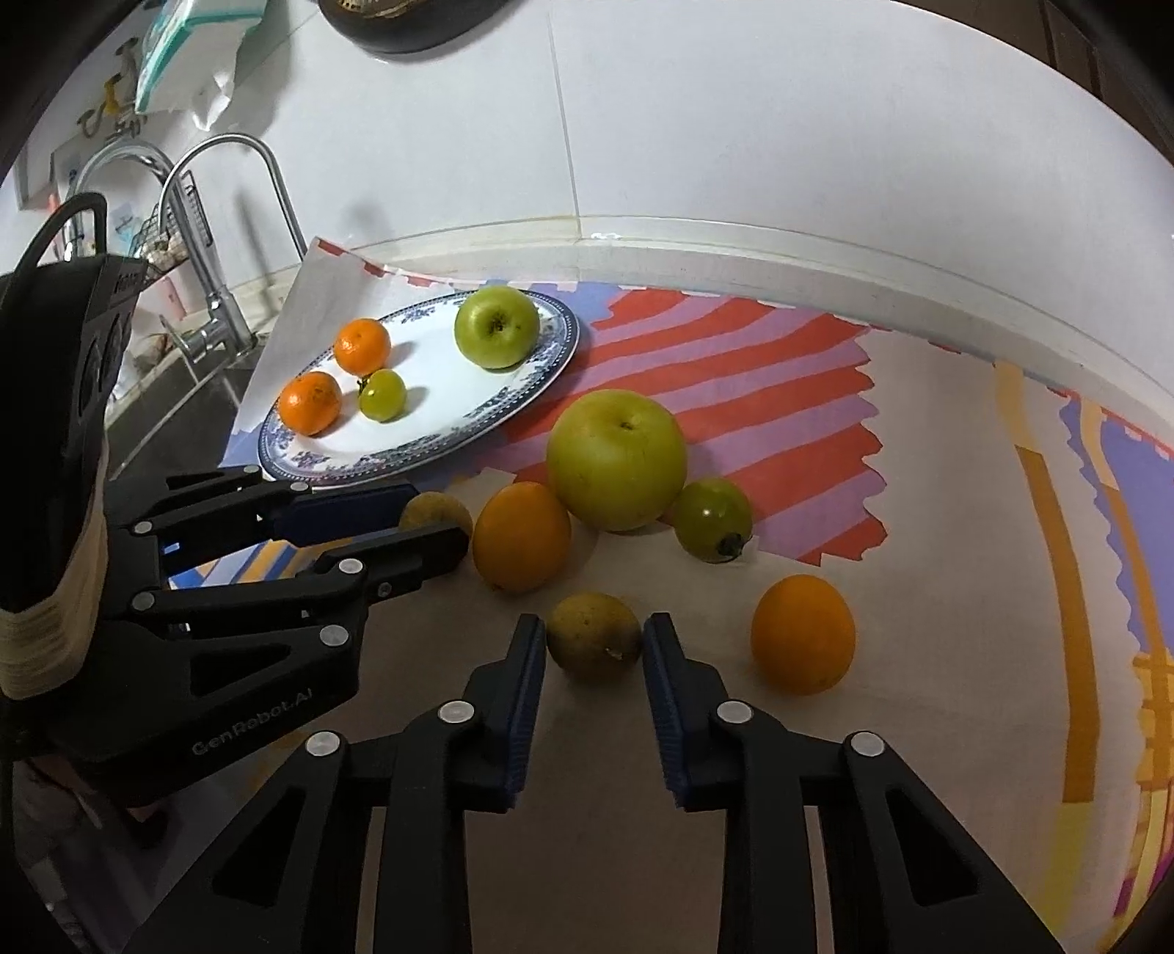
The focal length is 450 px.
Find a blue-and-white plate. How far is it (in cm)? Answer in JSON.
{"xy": [458, 398], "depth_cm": 24.0}
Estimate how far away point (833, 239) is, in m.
0.23
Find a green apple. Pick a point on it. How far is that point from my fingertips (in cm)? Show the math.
Where the fingertips would meet: at (597, 629), depth ≈ 12.9 cm
Green apple: at (617, 461), depth ≈ 13.8 cm
Ahead = object depth - fingertip depth = 13.8 - 12.9 = 0.9 cm
Right of the fingertips ≈ 0.6 cm
Down from the fingertips ≈ -5.0 cm
Straight-line distance = √(ahead² + right² + down²) = √(0.9² + 0.6² + (-5.0)²) = 5.1 cm
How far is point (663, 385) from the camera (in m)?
0.23
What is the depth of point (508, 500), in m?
0.15
